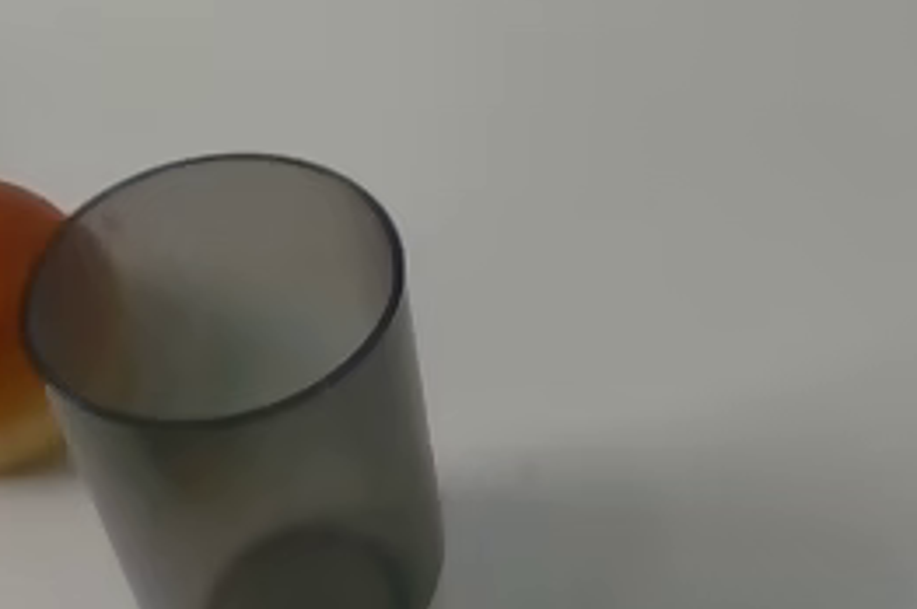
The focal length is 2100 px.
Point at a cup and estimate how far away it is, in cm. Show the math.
Position in the image: (243, 428)
Edges: (72, 454), (425, 403)
Apparent span = √((425 - 72)² + (454 - 403)²) = 357 px
Actual span ≈ 6.7 cm
Distance from the camera = focal length × actual span / apparent span = 2100 × 6.7 / 357 = 39.4 cm
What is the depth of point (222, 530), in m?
0.39
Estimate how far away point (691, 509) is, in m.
0.47
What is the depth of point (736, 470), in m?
0.48
